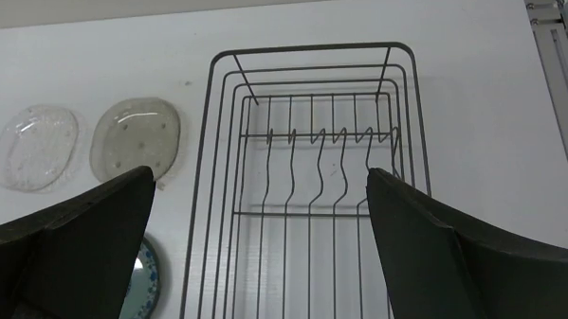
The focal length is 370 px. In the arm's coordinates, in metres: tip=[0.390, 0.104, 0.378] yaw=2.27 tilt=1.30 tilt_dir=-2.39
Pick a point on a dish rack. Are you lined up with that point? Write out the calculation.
Dish rack: at (284, 281)
Where the gripper would land, going straight down: (322, 256)
Gap right in the image ≈ -0.049 m
Gap up in the image ≈ -0.030 m
Image right, in the arm's axes = (cos(yaw), sin(yaw)) = (cos(2.27), sin(2.27)) = (-0.644, 0.765)
Image up, in the arm's axes = (-sin(yaw), cos(yaw)) = (-0.765, -0.644)
Move = gap right · image right + gap up · image up = -0.049 · (-0.644, 0.765) + (-0.030) · (-0.765, -0.644) = (0.055, -0.018) m
New position = tip + move = (0.390, 0.104) + (0.055, -0.018) = (0.445, 0.086) m
Distance to move = √(0.055² + (-0.018)²) = 0.058 m
Lined up (within 0.02 m)? 0.058 ≥ 0.02, so no
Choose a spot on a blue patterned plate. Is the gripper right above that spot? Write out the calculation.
Blue patterned plate: at (141, 295)
Where the gripper would land, going straight down: (322, 256)
Gap right in the image ≈ -0.240 m
Gap up in the image ≈ -0.048 m
Image right, in the arm's axes = (cos(yaw), sin(yaw)) = (cos(2.27), sin(2.27)) = (-0.644, 0.765)
Image up, in the arm's axes = (-sin(yaw), cos(yaw)) = (-0.765, -0.644)
Move = gap right · image right + gap up · image up = -0.240 · (-0.644, 0.765) + (-0.048) · (-0.765, -0.644) = (0.191, -0.153) m
New position = tip + move = (0.390, 0.104) + (0.191, -0.153) = (0.581, -0.049) m
Distance to move = √(0.191² + (-0.153)²) = 0.245 m
Lined up (within 0.02 m)? 0.245 ≥ 0.02, so no
